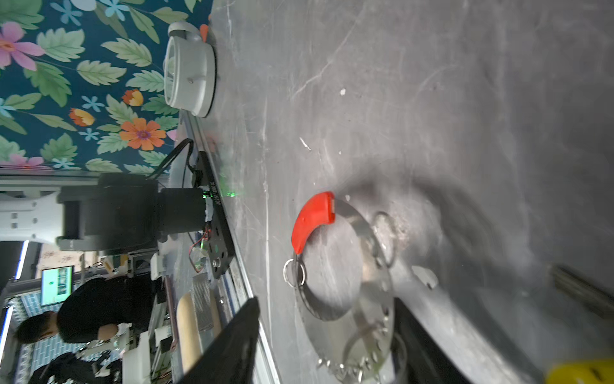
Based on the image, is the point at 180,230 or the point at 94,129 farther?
the point at 94,129

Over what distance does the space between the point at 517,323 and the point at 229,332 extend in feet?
0.359

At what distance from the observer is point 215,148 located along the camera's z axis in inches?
13.68

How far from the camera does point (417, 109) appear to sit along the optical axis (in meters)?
0.115

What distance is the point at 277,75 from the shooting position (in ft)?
0.707

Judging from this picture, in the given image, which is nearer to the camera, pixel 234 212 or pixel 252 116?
pixel 252 116

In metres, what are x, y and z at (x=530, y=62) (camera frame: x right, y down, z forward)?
(0.081, -0.045, 0.083)

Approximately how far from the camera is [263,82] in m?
0.236

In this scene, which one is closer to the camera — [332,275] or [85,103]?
[332,275]

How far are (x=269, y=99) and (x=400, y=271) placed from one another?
19.5 cm

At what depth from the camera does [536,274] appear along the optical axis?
0.082 metres

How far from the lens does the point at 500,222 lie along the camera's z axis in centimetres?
9.0

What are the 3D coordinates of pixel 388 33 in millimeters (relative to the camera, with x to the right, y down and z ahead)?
(39, -84, 127)

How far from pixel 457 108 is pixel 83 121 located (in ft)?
2.219

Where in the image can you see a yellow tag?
(578, 373)

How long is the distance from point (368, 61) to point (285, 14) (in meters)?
0.124

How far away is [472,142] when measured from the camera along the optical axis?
9.7 centimetres

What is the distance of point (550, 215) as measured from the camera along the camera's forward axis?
79 mm
